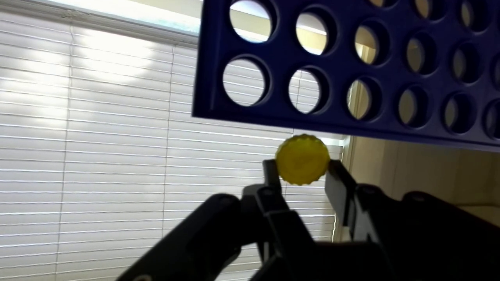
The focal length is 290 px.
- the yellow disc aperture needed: 3.0 cm.
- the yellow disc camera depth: 15.8 cm.
